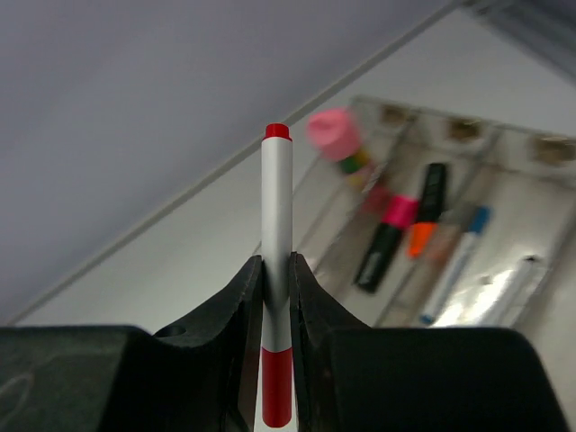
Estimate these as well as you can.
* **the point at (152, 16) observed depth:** 415 millimetres
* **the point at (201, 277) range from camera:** 497 millimetres
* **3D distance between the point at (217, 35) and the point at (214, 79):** 61 millimetres
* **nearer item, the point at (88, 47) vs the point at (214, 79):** the point at (88, 47)
